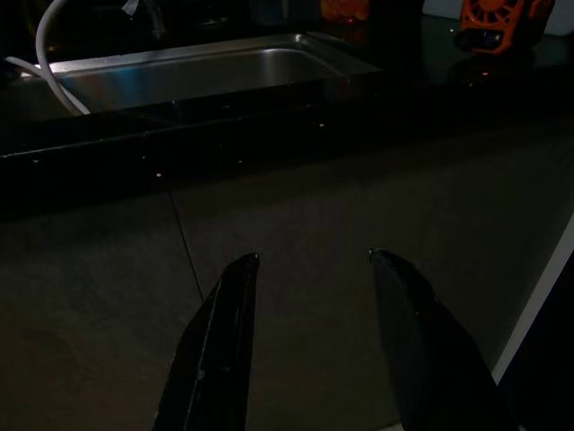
How far back from the lens is point <159, 59>? -> 0.663 metres
How far back from the lens is point <36, 387>? -> 0.436 metres
How far back from the lens is point <13, 297>? -> 0.358 metres
How far back from the lens is point <490, 201>? -> 0.464 metres
How far back from the lens is point <112, 294>? -> 0.388 metres
How far back from the lens is point <213, 72>? -> 0.687 metres
How far into the scene is point <282, 109>, counting from the camera? -> 0.304 metres
Please estimate how far point <112, 294> lies from point <13, 297>. -> 0.087 metres
